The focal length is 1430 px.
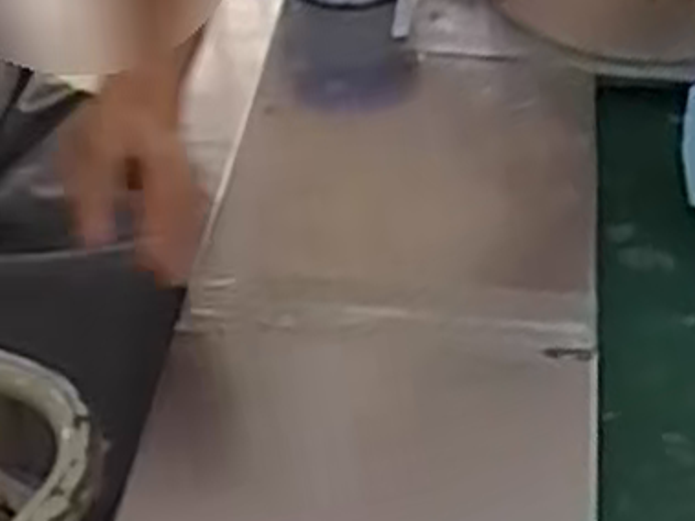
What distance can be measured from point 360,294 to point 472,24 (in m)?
0.30

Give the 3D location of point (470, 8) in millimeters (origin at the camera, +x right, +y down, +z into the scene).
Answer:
(93, -190, 1088)

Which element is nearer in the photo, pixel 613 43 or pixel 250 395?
pixel 250 395

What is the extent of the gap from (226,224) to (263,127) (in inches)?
5.00

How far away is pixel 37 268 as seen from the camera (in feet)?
3.15

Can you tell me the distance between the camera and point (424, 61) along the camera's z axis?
1044 millimetres

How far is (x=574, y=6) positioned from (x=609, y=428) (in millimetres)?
345

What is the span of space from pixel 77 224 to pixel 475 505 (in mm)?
366

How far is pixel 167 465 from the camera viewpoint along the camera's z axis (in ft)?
2.58

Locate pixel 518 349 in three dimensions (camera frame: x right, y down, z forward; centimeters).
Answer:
(9.7, 5.1, 80.9)

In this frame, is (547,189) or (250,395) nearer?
(250,395)

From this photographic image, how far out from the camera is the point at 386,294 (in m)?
0.85

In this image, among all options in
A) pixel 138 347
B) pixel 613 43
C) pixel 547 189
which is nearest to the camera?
pixel 138 347

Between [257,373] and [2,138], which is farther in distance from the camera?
[2,138]

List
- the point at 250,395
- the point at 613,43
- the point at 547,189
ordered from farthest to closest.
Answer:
1. the point at 613,43
2. the point at 547,189
3. the point at 250,395

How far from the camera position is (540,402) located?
0.78m

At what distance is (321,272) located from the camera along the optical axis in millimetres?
861

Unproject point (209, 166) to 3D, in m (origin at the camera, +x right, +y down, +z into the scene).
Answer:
(-0.080, -0.055, 0.841)

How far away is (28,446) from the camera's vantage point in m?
0.79

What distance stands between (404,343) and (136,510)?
0.599 feet

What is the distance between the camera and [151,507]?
2.510 feet

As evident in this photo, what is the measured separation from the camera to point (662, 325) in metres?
0.86

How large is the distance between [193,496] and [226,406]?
0.06 meters
